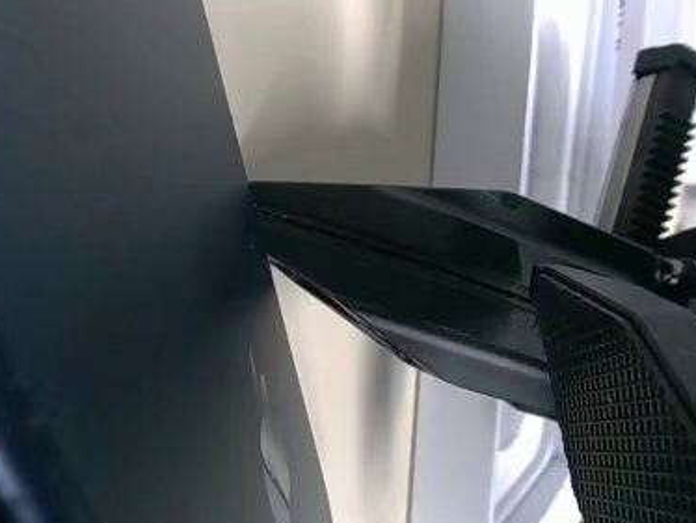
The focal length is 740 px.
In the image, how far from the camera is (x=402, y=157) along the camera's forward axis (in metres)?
0.157

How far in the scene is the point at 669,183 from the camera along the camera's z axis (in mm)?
183

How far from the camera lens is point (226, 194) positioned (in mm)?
96

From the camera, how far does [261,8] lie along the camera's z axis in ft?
0.347

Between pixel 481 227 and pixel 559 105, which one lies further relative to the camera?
pixel 559 105

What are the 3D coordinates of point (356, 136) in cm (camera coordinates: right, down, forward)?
(0.1, -2.4, 13.8)

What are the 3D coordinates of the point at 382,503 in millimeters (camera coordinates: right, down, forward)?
(8, 56, 174)

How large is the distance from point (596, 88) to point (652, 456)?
191 mm

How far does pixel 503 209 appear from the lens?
11.4cm

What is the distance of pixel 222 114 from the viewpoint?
0.095 metres

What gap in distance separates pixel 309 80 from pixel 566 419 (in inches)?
2.56

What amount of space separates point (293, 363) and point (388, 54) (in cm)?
6.4

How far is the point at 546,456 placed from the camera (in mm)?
243

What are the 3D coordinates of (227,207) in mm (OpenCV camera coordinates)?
(-16, -7, 96)

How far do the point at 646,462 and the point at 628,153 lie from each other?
128 millimetres

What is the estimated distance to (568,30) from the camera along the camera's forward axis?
0.203m

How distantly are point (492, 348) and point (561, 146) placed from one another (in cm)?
11.8

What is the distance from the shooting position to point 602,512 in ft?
0.271

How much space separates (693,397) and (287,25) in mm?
78
